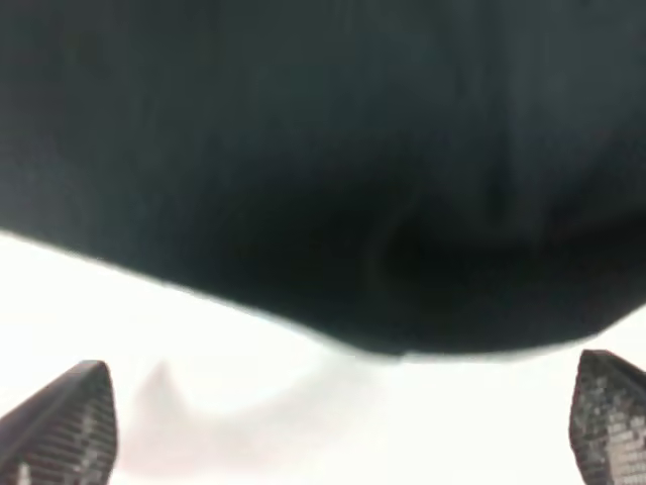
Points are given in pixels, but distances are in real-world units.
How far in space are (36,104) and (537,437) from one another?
20.5 centimetres

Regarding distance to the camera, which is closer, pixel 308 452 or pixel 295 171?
pixel 295 171

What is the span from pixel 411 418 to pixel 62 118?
0.147 metres

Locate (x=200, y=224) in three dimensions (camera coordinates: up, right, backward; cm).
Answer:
(0.5, -3.3, -16.4)

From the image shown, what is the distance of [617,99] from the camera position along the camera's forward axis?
0.180 m

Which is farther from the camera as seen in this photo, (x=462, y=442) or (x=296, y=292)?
(x=462, y=442)

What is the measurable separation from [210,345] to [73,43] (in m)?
0.089

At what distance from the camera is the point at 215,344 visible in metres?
0.181

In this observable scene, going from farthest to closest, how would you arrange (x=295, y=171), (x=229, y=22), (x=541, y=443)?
(x=541, y=443) > (x=295, y=171) > (x=229, y=22)

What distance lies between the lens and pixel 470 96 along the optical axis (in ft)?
0.557

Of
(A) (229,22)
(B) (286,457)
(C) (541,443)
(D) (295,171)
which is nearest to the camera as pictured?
(A) (229,22)

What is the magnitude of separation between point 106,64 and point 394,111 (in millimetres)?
73

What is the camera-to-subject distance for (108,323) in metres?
0.169

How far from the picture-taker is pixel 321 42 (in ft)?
0.497

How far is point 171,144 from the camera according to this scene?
0.152 metres

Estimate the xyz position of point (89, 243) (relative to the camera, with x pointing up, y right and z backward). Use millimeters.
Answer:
(0, -60, -157)

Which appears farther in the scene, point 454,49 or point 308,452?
point 308,452

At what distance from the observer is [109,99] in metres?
0.144

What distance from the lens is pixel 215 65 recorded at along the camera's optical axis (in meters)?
0.147

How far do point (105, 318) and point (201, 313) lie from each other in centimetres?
2.5

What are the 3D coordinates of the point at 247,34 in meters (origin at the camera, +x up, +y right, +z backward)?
(0.049, -0.018, -0.146)

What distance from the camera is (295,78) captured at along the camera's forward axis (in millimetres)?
154

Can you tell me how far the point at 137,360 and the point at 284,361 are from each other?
0.043m
